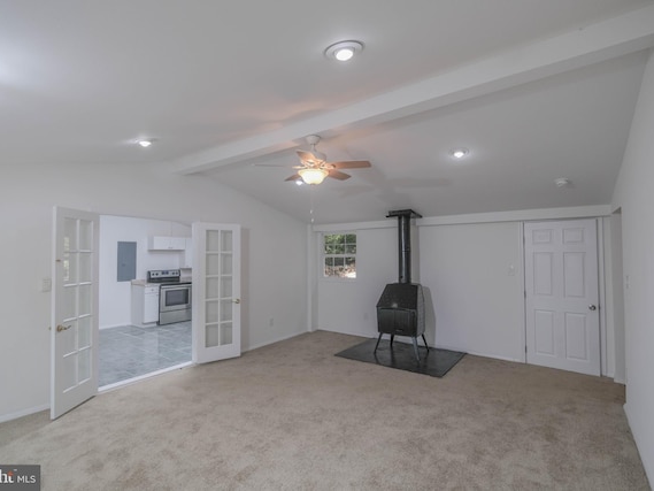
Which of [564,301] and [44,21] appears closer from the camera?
[44,21]

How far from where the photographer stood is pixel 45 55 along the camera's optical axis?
159 centimetres

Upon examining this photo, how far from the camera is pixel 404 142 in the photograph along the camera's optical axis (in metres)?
3.31

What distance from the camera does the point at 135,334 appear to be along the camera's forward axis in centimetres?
647

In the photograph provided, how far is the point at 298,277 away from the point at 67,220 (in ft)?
12.5

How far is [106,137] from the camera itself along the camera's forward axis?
115 inches

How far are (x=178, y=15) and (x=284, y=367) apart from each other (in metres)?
4.09

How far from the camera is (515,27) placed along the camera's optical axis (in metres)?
1.77

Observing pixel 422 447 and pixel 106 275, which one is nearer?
pixel 422 447

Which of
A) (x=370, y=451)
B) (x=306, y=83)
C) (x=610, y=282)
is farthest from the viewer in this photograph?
(x=610, y=282)

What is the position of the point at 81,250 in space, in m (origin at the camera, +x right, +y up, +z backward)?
(-2.51, -0.05, -3.56)

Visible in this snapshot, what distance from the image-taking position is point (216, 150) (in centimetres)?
374

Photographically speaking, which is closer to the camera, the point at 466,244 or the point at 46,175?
the point at 46,175

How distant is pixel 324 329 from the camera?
6.73 metres

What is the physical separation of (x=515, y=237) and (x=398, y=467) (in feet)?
11.9

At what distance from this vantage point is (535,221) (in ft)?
15.3

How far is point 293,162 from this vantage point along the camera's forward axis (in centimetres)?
401

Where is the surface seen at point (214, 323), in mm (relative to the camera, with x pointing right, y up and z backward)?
(-1579, -1097, -4867)

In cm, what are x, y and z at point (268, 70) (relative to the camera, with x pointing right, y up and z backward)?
(-34, 102, -202)

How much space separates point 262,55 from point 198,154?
94.0 inches

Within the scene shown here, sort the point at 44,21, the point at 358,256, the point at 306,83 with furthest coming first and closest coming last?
the point at 358,256, the point at 306,83, the point at 44,21

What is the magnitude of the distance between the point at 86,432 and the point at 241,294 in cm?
267

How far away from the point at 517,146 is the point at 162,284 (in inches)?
264
